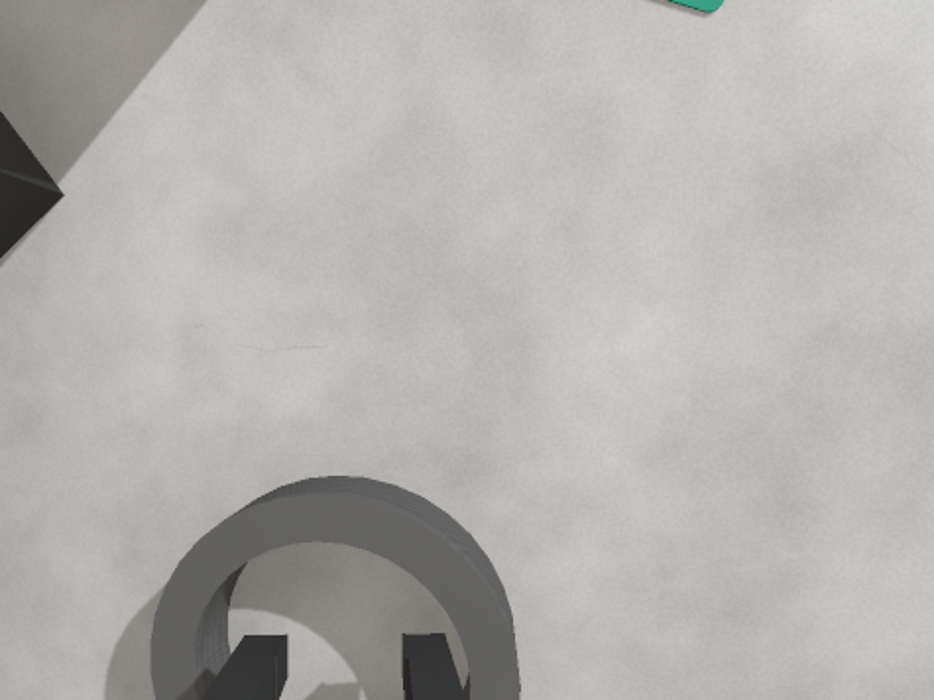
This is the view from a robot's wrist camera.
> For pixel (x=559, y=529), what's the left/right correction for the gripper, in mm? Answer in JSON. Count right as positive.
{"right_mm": 59}
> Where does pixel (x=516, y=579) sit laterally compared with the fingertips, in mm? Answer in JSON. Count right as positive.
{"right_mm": 48}
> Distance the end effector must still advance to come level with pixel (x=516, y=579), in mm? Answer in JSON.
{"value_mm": 16}
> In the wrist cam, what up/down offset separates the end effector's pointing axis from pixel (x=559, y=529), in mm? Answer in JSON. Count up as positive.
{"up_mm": 31}
